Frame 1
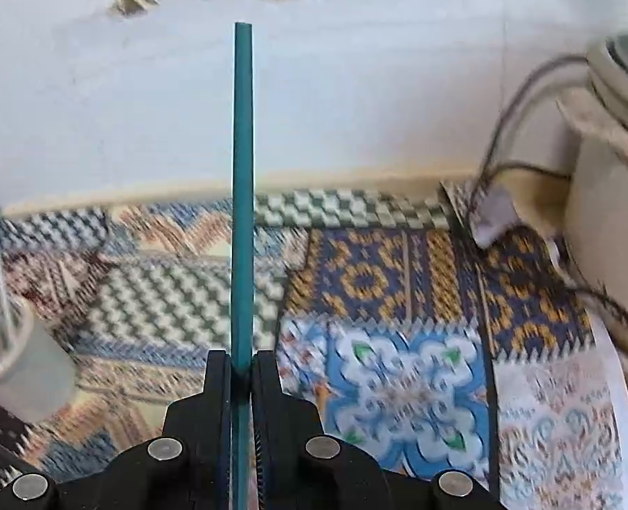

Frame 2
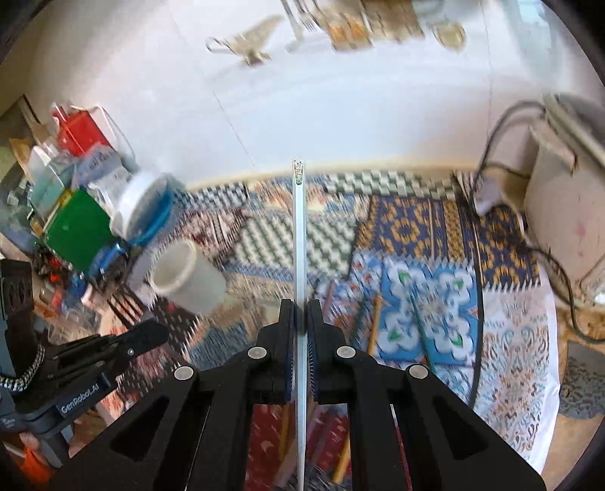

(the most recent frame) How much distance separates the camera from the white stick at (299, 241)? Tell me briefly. Estimated at 135 mm.
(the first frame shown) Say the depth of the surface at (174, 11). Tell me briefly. Depth: 335 mm.
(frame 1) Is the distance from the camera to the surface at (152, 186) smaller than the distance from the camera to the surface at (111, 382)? no
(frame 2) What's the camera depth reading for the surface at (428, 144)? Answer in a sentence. The depth is 300 mm.
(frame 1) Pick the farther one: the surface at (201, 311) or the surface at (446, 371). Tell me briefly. the surface at (201, 311)
